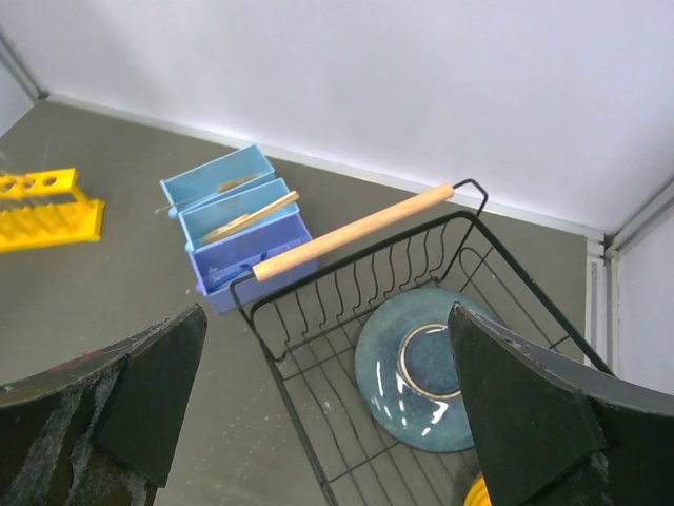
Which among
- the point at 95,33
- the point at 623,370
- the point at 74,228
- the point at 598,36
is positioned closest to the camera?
the point at 598,36

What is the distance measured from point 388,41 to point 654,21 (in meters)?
0.306

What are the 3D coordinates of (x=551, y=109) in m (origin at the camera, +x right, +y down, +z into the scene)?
(0.300, -0.206, 0.572)

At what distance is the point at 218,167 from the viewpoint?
68.8 cm

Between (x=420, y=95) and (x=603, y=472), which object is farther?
(x=420, y=95)

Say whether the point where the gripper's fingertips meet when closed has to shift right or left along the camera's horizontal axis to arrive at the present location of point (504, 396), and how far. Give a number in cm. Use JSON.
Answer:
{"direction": "right", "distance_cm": 4.5}

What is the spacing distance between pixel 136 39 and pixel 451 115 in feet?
1.799

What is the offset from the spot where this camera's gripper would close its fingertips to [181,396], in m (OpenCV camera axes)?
(-0.044, 0.023, -0.024)

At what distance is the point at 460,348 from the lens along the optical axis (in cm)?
13.7

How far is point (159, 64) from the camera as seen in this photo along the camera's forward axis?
734 mm

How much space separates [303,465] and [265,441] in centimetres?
5.7

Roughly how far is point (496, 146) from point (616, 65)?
0.603 ft

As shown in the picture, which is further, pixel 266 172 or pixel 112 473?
pixel 266 172

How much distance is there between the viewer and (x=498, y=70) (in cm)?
55.2

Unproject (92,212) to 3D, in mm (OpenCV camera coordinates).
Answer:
(-414, -75, 691)

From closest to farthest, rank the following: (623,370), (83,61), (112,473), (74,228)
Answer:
(112,473) → (623,370) → (74,228) → (83,61)

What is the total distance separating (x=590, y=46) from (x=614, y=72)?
0.048 m

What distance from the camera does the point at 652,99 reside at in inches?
20.47

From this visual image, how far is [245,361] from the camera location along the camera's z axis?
580 millimetres

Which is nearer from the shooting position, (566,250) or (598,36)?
(598,36)

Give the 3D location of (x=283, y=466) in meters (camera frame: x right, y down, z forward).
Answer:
(-0.066, 0.262, 0.512)

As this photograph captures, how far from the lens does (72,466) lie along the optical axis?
0.073 meters

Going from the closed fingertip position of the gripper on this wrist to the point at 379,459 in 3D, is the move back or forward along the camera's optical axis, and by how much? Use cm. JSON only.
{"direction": "forward", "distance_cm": 36.7}

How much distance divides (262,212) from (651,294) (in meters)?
0.586

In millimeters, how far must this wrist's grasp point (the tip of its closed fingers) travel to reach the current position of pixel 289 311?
479

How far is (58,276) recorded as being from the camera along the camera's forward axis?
64.7 cm

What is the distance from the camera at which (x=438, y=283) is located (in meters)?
0.643
